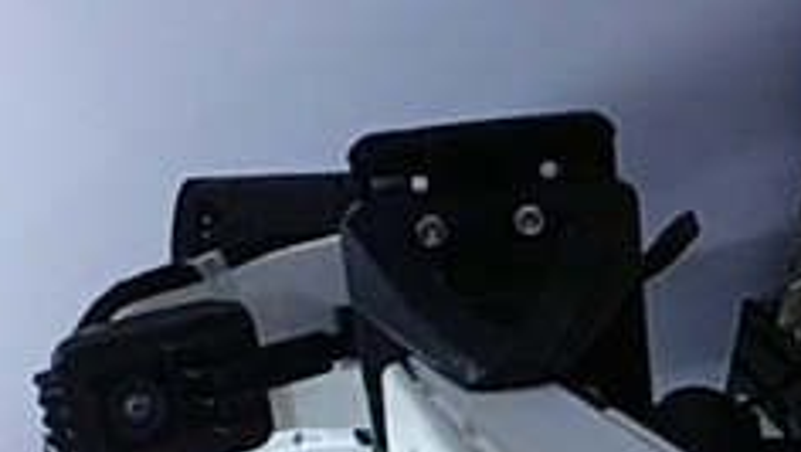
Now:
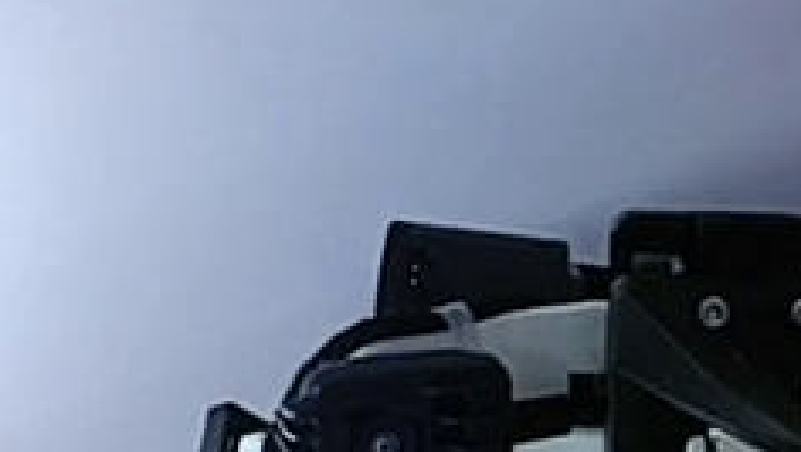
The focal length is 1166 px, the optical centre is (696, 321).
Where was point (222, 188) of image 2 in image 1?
[95, 176]
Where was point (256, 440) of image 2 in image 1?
hidden
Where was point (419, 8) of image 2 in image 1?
out of view
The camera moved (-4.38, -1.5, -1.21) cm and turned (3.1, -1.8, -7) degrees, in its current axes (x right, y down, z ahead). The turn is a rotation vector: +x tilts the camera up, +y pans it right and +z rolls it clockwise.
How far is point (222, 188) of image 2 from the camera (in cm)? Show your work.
Match in image 1: (95, 176)
Lens distortion: too large to triangulate
Depth by eye ≈ 66.1 cm
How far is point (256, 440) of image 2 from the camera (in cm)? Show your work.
Match in image 1: hidden, so can't triangulate
Depth by eye ≈ 51.5 cm
